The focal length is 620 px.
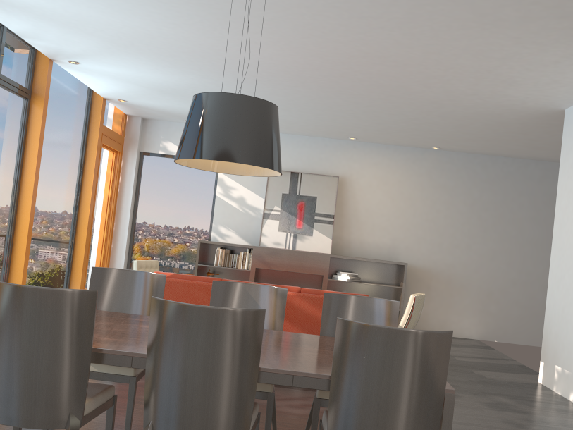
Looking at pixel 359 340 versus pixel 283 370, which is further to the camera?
pixel 283 370

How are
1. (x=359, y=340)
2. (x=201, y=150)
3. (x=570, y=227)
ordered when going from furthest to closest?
(x=570, y=227) > (x=201, y=150) > (x=359, y=340)

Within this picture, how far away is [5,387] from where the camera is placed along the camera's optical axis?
251 centimetres

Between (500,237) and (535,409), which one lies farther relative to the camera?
(500,237)

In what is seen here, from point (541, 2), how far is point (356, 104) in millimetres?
3781

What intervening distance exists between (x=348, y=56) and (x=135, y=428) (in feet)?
13.2

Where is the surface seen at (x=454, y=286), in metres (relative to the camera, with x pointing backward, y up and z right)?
(-10.59, -1.22, 2.87)

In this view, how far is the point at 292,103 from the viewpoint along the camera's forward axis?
8.50m

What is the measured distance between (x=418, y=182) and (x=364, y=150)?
107 cm

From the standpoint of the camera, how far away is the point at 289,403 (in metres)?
4.89

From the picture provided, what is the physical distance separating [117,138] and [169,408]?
8.47 meters

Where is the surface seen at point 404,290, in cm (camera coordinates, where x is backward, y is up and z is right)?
(-995, -120, 189)

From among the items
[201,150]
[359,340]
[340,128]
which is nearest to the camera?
[359,340]

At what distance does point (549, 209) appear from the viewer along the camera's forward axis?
10.6m

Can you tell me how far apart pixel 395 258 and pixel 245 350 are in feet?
27.6

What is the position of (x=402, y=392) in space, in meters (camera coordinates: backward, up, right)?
(-2.42, -0.69, 0.45)

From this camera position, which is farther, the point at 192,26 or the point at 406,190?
the point at 406,190

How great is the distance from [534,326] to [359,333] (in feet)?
29.8

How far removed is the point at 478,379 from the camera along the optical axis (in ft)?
22.4

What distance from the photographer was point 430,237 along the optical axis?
1065 cm

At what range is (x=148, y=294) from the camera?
399cm

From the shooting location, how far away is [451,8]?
4.74 meters

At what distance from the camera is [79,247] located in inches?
370
